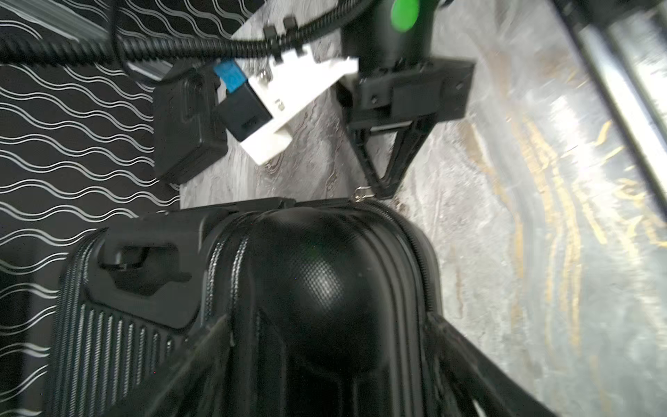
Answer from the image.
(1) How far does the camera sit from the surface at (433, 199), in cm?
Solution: About 27.2 cm.
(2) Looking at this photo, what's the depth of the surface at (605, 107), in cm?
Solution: About 20.8 cm.
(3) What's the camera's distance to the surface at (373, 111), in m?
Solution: About 0.155 m.
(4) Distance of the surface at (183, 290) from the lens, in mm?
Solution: About 155 mm.
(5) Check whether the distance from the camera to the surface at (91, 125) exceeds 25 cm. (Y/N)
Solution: Y.
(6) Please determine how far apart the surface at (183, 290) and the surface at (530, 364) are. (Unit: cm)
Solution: About 30.2 cm.
